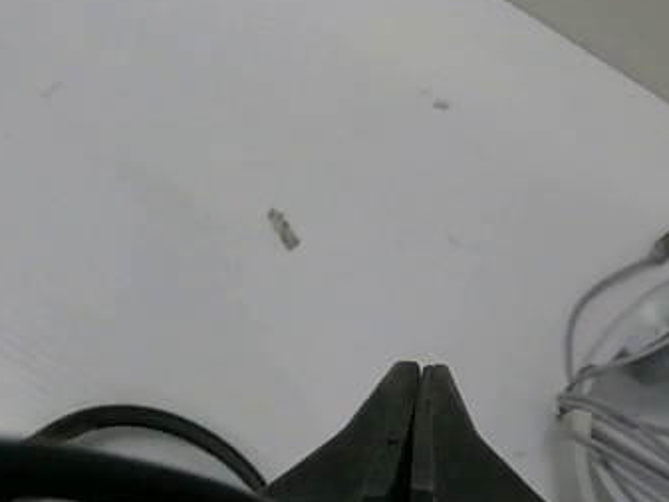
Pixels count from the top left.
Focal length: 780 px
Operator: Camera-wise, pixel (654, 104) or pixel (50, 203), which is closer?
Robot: pixel (50, 203)
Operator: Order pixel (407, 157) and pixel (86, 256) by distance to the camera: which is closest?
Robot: pixel (86, 256)
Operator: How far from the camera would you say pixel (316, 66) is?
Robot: roughly 22.9 inches
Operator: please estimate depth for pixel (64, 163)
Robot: roughly 19.9 inches
